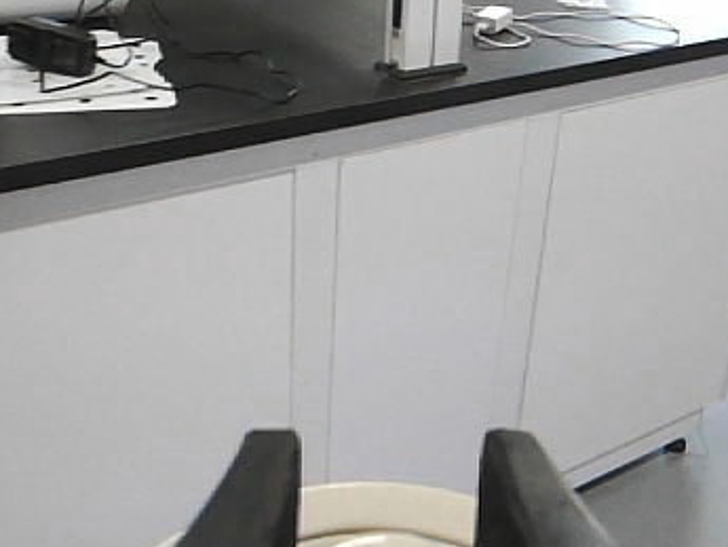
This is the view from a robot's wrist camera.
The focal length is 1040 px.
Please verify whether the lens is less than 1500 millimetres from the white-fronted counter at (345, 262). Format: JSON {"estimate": true}
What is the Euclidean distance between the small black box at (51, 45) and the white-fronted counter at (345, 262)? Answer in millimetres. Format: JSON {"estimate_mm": 404}
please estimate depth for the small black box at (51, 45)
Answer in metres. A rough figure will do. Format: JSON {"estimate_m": 1.13}
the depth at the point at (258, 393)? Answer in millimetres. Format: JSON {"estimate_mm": 1239}
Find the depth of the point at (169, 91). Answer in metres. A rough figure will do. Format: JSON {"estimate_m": 1.13}
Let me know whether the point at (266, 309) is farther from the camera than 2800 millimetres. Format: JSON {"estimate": false}
